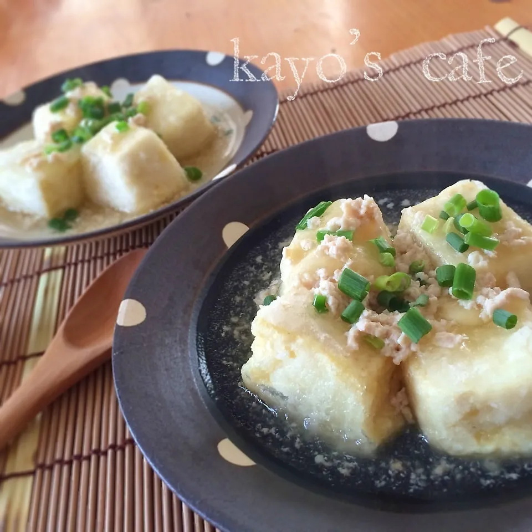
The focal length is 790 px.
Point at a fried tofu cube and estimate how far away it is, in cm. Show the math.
Location: (321, 375)
Endpoints: (256, 316), (391, 435)
Size in pixels = √((391 − 256)² + (435 − 316)²) = 180 px
Physical size ≈ 5.8 cm
Distance = focal length × physical size / size in pixels = 790 × 5.8 / 180 = 25.5 cm
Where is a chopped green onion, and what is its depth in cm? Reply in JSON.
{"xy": [414, 325], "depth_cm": 25.0}
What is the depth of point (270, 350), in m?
0.258
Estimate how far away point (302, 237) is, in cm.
29.1
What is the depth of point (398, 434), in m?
0.256
